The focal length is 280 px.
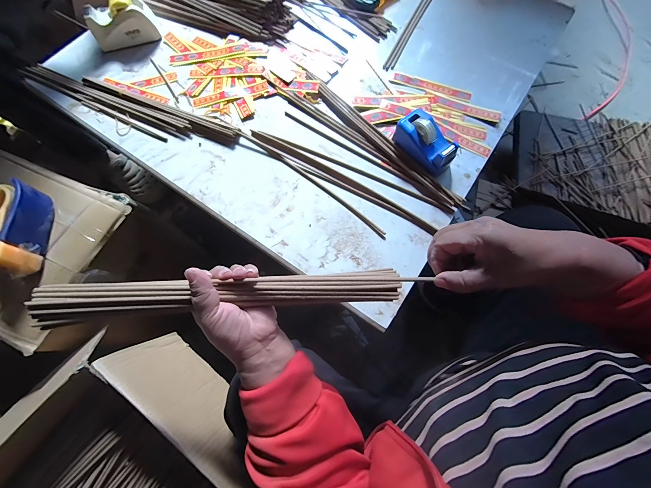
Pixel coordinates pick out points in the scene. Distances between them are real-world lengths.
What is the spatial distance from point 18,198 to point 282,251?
0.405 m

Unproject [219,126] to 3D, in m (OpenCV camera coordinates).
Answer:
(-0.184, -0.204, 0.487)

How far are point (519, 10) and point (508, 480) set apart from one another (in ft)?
2.680

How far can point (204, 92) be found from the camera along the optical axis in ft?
1.686

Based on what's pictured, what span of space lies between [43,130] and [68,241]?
1.492 feet

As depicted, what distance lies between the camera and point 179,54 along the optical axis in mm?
544

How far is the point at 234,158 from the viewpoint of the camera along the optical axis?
475 millimetres

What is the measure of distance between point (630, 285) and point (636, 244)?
5.1 cm

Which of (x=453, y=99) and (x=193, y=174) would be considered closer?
(x=193, y=174)

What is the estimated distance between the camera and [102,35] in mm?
527

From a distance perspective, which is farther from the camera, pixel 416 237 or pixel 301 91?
pixel 301 91

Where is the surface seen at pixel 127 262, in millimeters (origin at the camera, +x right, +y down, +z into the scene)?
(-370, 35, 521)

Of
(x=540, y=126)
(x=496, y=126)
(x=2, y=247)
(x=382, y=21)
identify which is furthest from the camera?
(x=540, y=126)

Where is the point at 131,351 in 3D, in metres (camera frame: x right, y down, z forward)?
(-0.299, 0.166, 0.430)

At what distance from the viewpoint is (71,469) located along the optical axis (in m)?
0.419

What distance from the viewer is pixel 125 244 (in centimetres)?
52.3

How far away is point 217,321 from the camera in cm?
26.7

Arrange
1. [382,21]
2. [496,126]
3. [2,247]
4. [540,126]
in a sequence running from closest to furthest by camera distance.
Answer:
[2,247]
[496,126]
[382,21]
[540,126]

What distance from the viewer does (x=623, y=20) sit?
1.156m

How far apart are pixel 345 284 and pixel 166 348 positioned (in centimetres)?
36.6

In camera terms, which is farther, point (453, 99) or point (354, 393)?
point (453, 99)

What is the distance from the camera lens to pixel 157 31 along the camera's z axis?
547 mm

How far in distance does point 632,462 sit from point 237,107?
0.605m
